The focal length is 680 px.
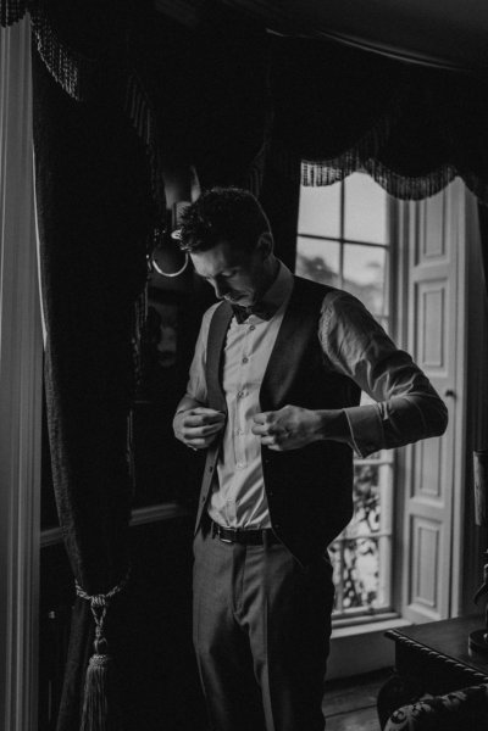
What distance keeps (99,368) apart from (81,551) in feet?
1.60

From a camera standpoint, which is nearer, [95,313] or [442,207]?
[95,313]

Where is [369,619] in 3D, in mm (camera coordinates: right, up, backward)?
(590, -1201, -3213)

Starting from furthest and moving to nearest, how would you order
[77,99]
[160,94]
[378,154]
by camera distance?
[378,154] > [160,94] > [77,99]

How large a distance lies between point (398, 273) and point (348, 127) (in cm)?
89

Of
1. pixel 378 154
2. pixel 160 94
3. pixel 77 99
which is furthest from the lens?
pixel 378 154

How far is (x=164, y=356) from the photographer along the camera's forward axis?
7.79ft

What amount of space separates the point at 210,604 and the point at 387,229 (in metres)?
2.16

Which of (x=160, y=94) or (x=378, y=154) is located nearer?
(x=160, y=94)

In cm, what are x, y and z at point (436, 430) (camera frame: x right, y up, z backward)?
(47, -16, -166)

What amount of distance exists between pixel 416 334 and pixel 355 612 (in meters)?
1.36

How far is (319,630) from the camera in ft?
5.73

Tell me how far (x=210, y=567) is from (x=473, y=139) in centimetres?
221

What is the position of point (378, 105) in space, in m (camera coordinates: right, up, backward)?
(0.55, 1.05, -2.76)

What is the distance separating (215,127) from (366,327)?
103cm

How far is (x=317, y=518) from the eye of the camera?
1.74 m

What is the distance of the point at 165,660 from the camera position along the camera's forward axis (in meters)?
2.28

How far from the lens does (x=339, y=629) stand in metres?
3.13

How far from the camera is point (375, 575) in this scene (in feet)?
10.8

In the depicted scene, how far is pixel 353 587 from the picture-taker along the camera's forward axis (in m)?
3.23

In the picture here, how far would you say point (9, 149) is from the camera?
1811 millimetres

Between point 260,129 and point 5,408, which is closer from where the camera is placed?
point 5,408

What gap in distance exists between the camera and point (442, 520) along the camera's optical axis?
3195 millimetres
